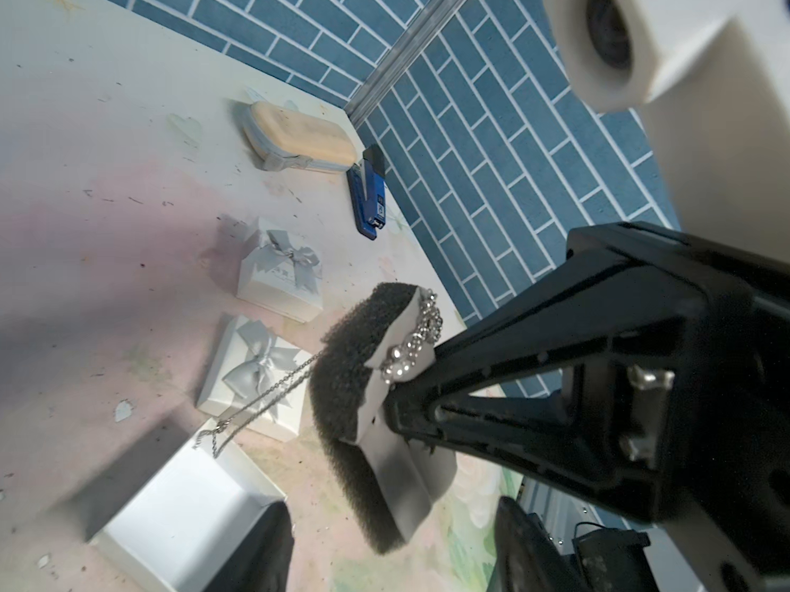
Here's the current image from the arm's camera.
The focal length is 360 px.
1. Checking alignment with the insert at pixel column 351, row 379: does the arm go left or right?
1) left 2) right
1) left
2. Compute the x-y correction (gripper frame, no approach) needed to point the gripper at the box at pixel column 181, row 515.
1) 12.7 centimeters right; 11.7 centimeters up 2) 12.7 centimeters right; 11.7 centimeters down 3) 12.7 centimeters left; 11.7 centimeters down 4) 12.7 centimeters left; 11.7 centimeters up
3) 12.7 centimeters left; 11.7 centimeters down
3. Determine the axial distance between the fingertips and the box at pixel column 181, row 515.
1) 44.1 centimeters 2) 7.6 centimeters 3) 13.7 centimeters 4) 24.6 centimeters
2) 7.6 centimeters
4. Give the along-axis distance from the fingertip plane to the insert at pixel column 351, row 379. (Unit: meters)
0.009 meters
